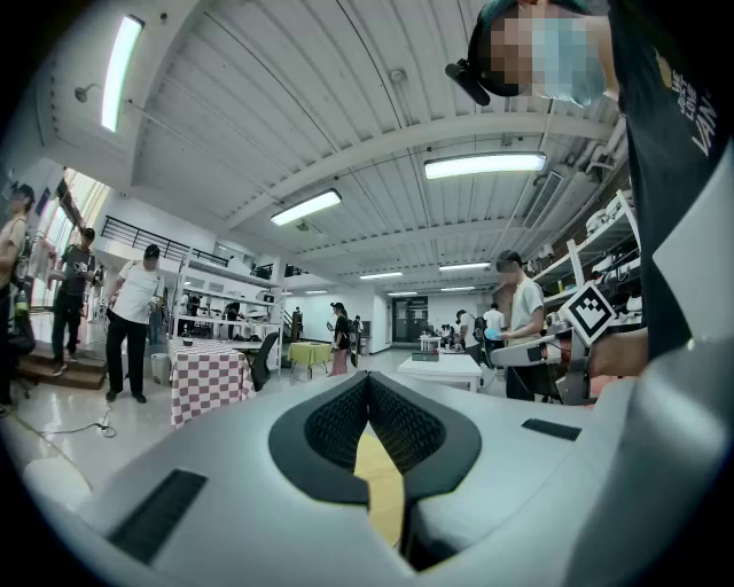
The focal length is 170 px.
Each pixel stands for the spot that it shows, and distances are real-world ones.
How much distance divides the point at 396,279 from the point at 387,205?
328.1cm

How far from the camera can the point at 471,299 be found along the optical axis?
516.0cm

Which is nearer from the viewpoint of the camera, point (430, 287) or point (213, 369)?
point (213, 369)

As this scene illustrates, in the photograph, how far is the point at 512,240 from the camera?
3.210 metres

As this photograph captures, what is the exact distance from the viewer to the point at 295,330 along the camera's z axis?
6146 millimetres

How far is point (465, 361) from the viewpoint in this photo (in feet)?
4.635

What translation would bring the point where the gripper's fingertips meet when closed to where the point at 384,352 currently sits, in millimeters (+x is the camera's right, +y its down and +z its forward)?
(641, 2202, 6007)

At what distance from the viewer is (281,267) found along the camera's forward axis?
13.734ft

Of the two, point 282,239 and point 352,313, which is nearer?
point 282,239

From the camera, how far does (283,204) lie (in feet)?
8.367

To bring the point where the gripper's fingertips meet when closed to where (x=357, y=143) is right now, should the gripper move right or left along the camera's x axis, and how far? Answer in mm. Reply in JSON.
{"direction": "left", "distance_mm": 115}

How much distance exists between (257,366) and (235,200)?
265.8 centimetres

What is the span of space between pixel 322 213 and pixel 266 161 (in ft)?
4.305

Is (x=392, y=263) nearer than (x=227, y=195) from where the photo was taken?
No

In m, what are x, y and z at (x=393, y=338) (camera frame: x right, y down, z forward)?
(0.958, 1.703, 6.001)

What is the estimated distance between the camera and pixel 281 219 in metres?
2.348

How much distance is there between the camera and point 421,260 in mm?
4945

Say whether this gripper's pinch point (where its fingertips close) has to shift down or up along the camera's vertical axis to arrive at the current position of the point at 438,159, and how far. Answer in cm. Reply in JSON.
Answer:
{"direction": "up", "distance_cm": 133.1}

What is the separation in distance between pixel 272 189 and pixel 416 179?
204.6 cm

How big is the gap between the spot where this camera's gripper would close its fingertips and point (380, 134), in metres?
2.151

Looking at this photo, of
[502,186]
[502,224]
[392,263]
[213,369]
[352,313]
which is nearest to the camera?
[213,369]

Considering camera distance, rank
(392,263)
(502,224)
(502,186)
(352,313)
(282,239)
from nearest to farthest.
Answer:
(502,186) < (502,224) < (282,239) < (392,263) < (352,313)

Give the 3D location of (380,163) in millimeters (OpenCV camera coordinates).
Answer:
(163, -1585, 1858)

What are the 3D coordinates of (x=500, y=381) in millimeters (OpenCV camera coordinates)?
(2777, 1880, 2838)

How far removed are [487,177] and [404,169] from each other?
1.195 m

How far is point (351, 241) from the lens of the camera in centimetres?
390.2

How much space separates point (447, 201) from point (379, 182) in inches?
46.05
